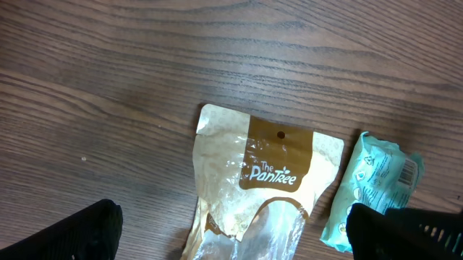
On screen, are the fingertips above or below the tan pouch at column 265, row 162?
below
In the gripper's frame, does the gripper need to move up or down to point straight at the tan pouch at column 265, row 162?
down
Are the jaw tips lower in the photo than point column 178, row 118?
yes
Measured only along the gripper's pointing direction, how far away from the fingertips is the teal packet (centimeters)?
12.1 cm
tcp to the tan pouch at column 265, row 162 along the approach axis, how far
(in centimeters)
10.3 cm
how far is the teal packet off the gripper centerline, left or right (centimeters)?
right: 15.4 cm
